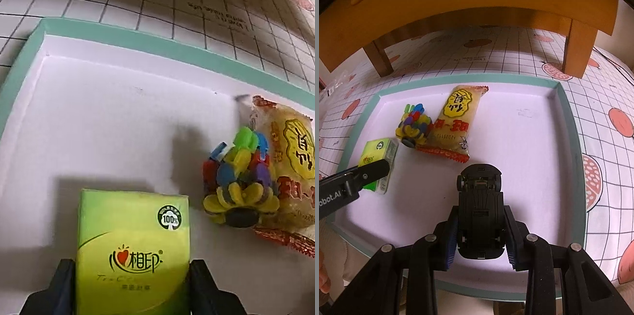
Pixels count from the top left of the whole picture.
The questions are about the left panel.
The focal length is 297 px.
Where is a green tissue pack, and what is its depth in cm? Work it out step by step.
Location: (132, 237)
Edges: (76, 268), (188, 268)
Size in pixels = 188 − 76 = 112 px
Real size ≈ 4.4 cm
Depth = focal length × real size / size in pixels = 297 × 4.4 / 112 = 11.7 cm
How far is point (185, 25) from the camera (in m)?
0.227
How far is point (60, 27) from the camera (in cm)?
15.8
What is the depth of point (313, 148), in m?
0.166
